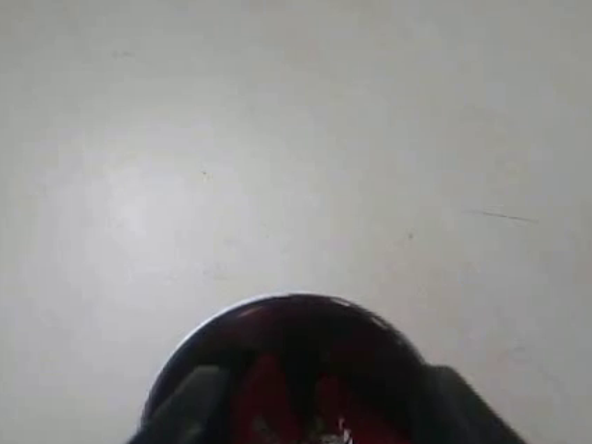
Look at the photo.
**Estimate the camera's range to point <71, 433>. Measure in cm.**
about 23.2 centimeters

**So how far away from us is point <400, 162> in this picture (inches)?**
about 11.4 inches

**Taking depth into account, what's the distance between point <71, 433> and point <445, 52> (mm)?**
about 231 millimeters

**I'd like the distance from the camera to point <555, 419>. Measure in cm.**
about 22.3 centimeters

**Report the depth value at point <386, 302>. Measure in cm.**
about 25.2 centimeters

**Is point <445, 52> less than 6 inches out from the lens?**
no

